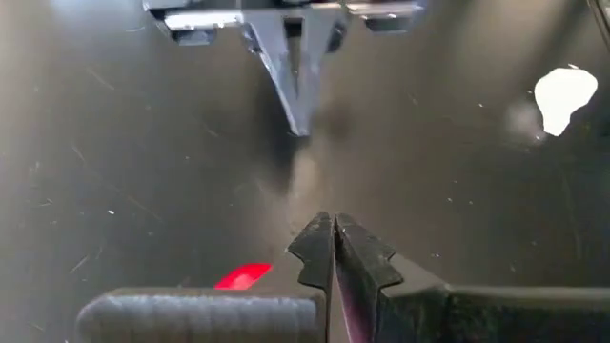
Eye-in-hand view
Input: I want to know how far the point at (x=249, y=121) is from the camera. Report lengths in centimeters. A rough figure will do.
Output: 28 cm
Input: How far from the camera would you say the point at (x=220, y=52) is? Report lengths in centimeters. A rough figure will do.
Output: 30 cm
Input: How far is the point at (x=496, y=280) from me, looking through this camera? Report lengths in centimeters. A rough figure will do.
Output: 26 cm
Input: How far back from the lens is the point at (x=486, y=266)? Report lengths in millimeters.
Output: 262 mm
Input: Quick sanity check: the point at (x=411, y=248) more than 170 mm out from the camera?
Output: Yes
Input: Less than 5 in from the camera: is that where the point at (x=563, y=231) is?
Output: No
